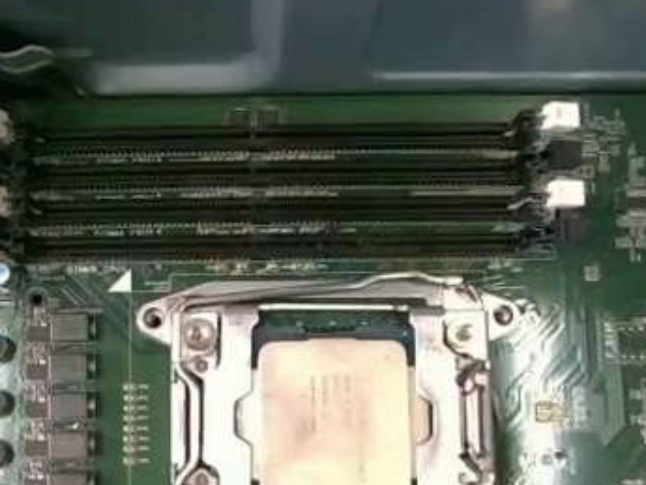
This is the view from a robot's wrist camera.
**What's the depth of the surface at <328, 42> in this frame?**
Estimated at 19.0cm.

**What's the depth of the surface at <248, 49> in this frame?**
Estimated at 19.6cm.

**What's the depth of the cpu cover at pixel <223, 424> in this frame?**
Estimated at 18.6cm.

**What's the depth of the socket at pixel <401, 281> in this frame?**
Estimated at 20.3cm.

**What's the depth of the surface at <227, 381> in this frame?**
Estimated at 18.8cm.

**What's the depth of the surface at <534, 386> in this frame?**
Estimated at 20.2cm.

